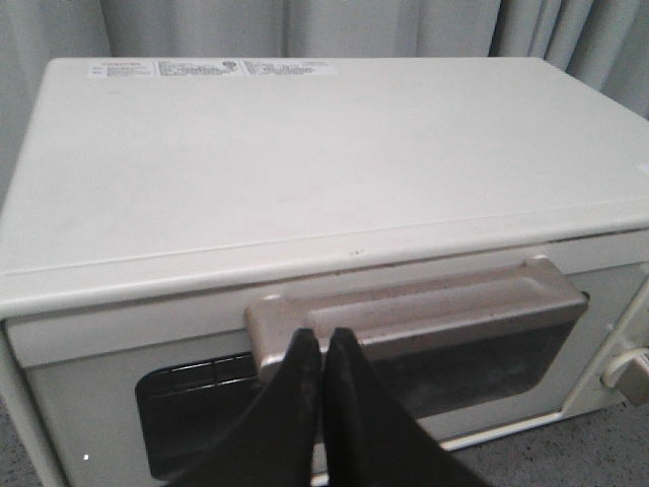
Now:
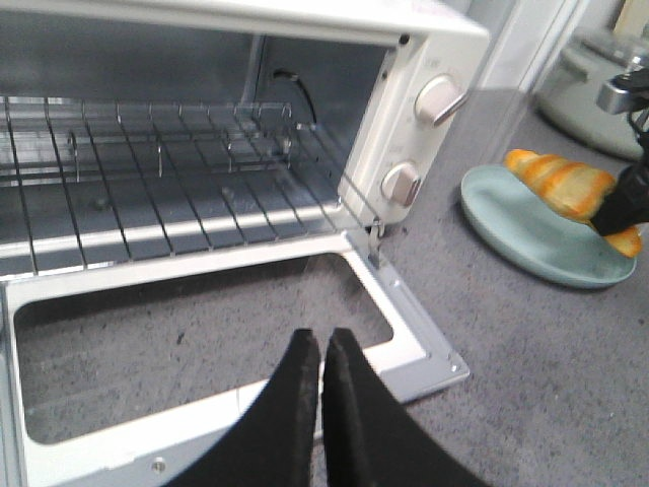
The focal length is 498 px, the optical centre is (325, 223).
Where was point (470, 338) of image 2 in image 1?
out of view
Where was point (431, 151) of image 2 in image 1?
out of view
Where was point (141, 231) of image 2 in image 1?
hidden
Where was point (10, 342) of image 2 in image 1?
out of view
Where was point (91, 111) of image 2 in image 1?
hidden
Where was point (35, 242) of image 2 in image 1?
hidden
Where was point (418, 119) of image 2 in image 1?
out of view
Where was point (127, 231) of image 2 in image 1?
hidden
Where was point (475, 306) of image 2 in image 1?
out of view
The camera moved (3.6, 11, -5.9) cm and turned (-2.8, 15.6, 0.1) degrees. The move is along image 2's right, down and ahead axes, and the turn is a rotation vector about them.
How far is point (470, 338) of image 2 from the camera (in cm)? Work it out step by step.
Match in image 1: out of view, so can't triangulate
Estimated depth ≈ 41.2 cm
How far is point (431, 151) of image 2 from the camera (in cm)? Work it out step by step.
Match in image 1: out of view, so can't triangulate
Estimated depth ≈ 41.9 cm
